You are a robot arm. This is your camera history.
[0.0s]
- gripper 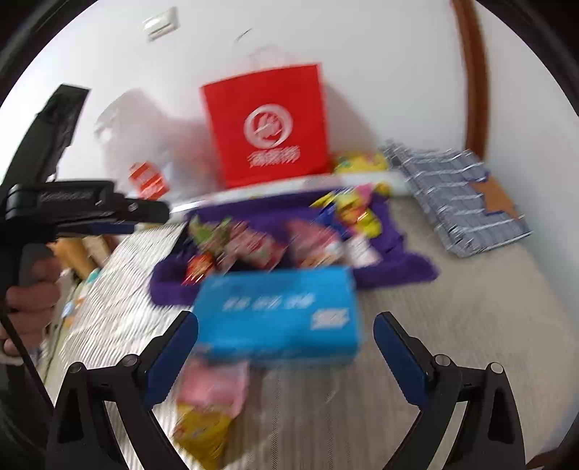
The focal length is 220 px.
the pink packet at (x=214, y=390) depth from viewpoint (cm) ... 15.9
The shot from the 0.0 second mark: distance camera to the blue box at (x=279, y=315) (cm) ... 18.2
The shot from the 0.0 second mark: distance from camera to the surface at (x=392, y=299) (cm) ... 23.9
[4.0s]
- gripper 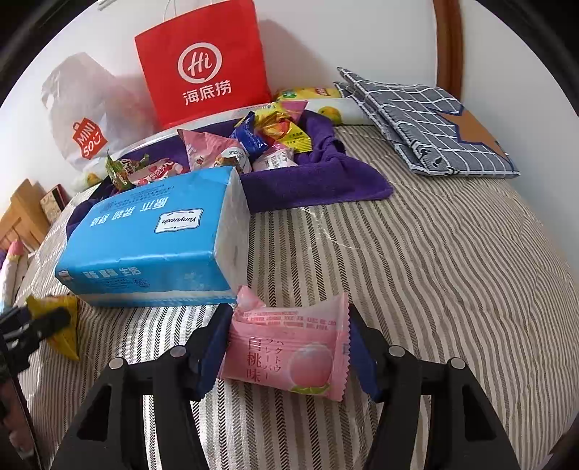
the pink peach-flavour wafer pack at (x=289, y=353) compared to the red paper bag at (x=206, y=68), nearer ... pink peach-flavour wafer pack
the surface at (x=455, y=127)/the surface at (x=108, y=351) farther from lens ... surface at (x=455, y=127)
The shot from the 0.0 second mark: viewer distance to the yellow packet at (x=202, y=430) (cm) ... 12.4
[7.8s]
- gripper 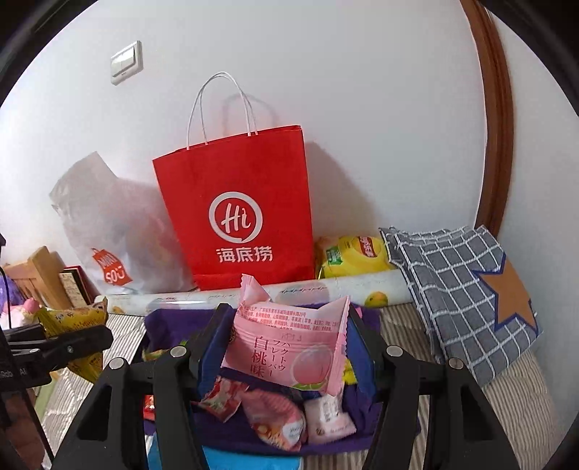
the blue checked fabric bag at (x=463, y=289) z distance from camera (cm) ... 27.8
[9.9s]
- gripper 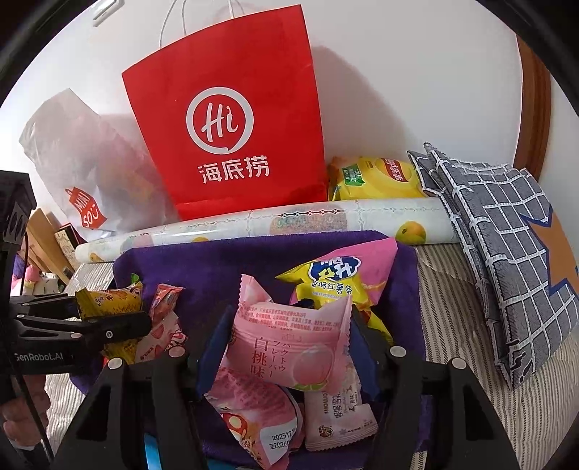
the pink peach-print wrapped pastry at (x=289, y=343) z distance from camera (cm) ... 9.7
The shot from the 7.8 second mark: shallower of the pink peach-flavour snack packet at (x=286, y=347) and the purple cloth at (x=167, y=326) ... pink peach-flavour snack packet
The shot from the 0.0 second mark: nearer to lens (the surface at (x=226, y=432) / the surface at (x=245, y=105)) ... surface at (x=226, y=432)
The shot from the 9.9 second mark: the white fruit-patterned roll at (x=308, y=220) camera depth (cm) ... 23.4
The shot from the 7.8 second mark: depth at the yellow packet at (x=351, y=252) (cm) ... 39.6
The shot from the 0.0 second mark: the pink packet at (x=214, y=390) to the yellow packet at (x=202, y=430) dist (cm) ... 4.1
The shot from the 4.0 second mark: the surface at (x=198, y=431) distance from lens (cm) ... 8.5
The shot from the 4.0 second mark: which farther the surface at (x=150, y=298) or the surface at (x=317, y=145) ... surface at (x=317, y=145)
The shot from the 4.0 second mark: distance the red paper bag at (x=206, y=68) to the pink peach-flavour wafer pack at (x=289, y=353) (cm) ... 43.1
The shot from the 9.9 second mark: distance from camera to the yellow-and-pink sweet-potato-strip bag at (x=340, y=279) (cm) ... 14.5
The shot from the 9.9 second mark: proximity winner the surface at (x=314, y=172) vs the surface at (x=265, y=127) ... surface at (x=265, y=127)
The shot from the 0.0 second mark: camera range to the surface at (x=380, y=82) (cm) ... 38.1
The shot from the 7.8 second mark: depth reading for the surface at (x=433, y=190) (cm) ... 39.4
